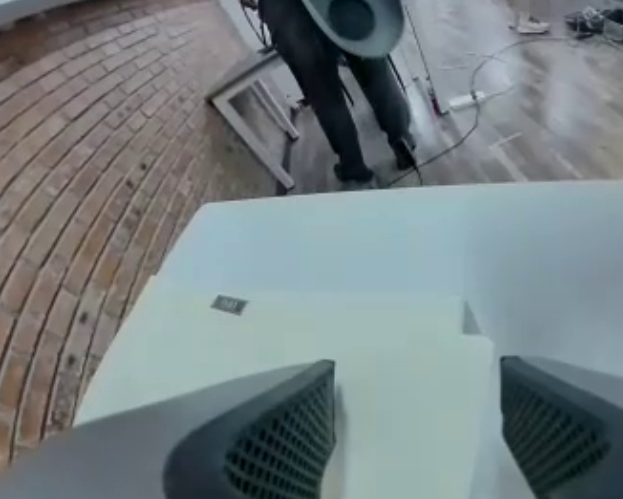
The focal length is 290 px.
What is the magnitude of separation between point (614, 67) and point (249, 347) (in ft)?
7.242

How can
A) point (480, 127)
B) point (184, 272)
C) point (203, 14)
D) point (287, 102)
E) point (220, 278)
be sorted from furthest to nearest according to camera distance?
point (287, 102), point (203, 14), point (480, 127), point (184, 272), point (220, 278)

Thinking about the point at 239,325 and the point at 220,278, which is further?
the point at 220,278

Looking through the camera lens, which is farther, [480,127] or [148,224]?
[480,127]

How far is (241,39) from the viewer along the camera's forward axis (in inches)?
88.51

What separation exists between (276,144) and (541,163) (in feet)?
5.690

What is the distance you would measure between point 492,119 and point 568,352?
5.296 ft

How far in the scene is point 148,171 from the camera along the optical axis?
103.7cm

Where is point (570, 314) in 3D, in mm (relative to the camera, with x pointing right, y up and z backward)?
(151, -45, -126)

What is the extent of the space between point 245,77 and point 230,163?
0.455 meters

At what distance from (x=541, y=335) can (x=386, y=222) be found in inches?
5.95

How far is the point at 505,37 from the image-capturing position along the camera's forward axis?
5.407 feet

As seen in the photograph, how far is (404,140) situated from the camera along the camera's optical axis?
1.379 meters

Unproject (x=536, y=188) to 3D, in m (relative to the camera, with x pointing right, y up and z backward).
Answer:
(0.172, 0.047, -0.175)

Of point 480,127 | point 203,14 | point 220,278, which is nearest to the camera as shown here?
point 220,278

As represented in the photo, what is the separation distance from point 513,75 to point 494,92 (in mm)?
242

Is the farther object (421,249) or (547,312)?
(421,249)

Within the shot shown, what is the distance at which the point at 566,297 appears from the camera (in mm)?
131

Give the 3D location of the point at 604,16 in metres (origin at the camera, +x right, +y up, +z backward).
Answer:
(1.866, 1.660, -0.909)

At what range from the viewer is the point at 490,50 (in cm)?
164.1

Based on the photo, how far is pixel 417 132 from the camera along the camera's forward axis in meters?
1.574

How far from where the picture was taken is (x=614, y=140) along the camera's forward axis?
741 mm

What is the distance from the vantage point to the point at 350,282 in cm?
22.9
